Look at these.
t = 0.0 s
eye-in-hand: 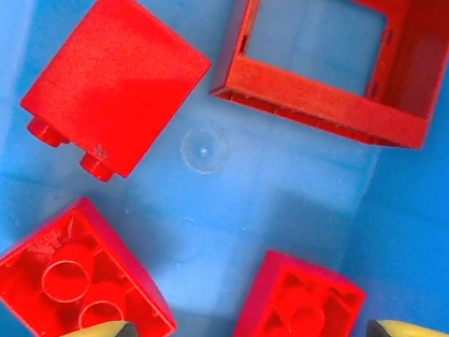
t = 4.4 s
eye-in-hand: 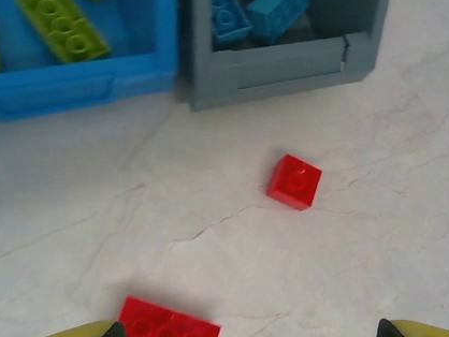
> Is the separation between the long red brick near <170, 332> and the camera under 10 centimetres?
no
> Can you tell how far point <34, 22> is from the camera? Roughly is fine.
approximately 29 centimetres
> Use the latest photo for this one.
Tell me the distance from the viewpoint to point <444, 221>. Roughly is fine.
approximately 37 centimetres
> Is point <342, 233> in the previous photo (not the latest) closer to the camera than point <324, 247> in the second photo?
yes
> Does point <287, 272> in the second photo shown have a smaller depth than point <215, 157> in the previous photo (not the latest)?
no
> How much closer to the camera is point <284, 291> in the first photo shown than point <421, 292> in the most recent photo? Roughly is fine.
20 centimetres
